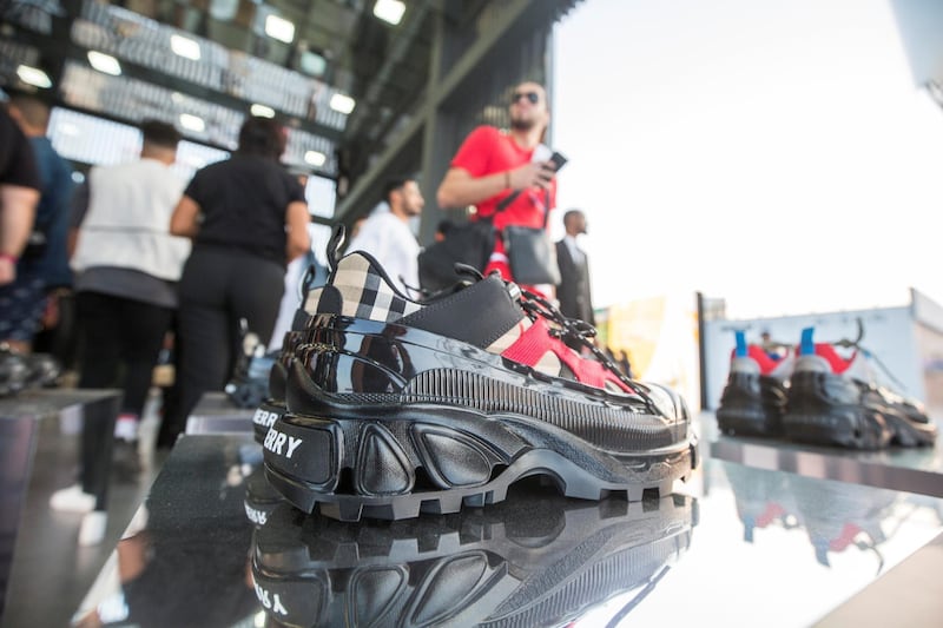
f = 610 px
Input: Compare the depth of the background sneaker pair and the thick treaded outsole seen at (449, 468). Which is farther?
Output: The background sneaker pair.
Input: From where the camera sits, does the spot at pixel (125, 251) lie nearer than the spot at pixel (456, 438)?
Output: No.
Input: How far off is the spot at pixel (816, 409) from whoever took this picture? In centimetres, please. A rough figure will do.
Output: 84 cm.
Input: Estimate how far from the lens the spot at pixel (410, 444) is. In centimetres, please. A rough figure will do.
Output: 35 cm.
